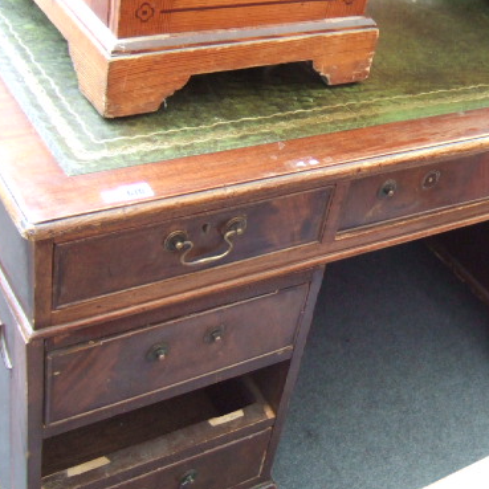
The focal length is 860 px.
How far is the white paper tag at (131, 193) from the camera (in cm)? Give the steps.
Edges: (101, 197), (152, 189)
True size: about 5.9 cm
Apparent size = sqrt((152 - 101)^2 + (197 - 189)^2) = 52 px
Distance from the camera = focal length * true size / apparent size = 860 * 5.9 / 52 = 97.6 cm
